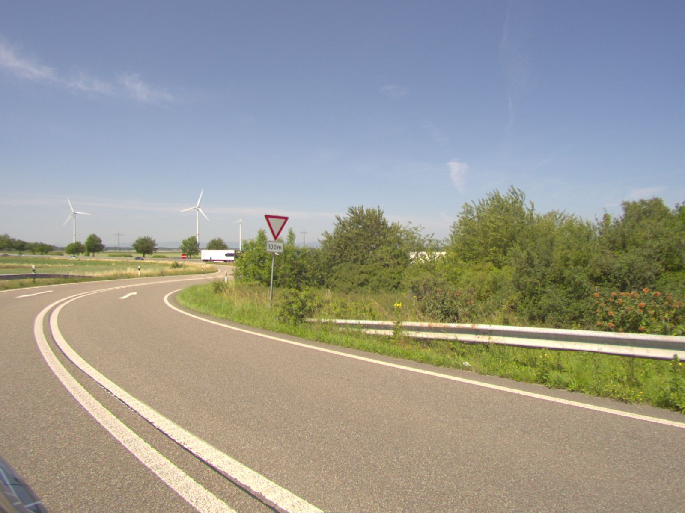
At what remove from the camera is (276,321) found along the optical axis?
11003 millimetres

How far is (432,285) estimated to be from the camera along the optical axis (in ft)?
66.6

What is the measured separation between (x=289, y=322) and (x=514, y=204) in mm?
31270

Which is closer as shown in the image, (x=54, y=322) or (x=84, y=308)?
(x=54, y=322)

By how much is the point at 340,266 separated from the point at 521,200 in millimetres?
16919

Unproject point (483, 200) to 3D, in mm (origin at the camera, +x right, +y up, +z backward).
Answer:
(13413, 5154, -40767)

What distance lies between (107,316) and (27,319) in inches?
79.0

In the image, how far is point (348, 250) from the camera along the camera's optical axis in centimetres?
4072

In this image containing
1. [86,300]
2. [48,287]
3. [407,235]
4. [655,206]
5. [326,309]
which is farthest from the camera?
[655,206]

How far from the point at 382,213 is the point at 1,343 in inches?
1382

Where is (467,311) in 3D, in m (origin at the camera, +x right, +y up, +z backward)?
(3.41, -1.47, -11.68)

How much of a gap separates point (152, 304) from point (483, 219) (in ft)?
88.4

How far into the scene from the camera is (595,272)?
1574cm

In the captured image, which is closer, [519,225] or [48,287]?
[48,287]

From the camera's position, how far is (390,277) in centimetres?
3545

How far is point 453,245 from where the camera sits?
121 ft

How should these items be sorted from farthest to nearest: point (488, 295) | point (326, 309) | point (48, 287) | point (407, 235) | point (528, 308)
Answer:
point (407, 235), point (48, 287), point (488, 295), point (528, 308), point (326, 309)

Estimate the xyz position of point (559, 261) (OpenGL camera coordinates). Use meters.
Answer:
(8.62, -0.21, -17.10)

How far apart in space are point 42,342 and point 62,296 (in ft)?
50.3

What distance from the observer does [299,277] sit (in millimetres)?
34671

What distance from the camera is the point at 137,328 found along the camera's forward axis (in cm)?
1070

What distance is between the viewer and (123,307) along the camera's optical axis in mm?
16741

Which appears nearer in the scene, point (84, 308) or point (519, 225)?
point (84, 308)
